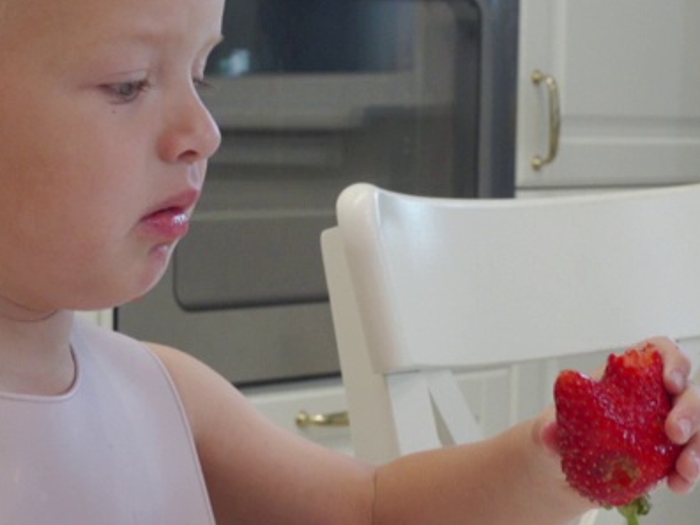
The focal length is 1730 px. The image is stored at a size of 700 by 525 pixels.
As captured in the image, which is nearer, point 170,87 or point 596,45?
point 170,87

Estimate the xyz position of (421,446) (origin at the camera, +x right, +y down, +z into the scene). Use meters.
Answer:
(0.04, 0.10, 0.97)

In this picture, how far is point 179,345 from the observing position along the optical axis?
1905 mm

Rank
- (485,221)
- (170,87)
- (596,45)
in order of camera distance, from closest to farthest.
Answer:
1. (170,87)
2. (485,221)
3. (596,45)

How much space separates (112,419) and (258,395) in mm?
1246

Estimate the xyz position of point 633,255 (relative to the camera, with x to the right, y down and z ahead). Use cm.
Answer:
(17, 0, 110)

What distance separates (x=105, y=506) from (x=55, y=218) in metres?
0.14

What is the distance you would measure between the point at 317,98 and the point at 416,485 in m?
1.35

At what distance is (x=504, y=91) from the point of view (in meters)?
2.33

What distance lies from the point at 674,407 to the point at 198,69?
24 centimetres

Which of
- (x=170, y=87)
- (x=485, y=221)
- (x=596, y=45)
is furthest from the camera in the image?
(x=596, y=45)

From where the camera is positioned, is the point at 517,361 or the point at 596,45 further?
the point at 596,45

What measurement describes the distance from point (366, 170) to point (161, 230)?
151 centimetres

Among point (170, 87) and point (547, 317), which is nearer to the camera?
point (170, 87)

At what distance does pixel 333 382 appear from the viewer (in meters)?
2.13

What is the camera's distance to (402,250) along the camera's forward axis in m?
0.95

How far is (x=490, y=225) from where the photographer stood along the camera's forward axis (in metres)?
1.02

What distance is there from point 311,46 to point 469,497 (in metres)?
1.38

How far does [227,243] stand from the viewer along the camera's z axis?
1.98 metres

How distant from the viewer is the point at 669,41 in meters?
2.64

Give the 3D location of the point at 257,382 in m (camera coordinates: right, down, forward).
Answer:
(-0.11, 0.14, 2.01)

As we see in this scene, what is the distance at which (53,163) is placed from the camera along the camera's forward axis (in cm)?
68

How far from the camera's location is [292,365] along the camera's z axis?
6.77ft
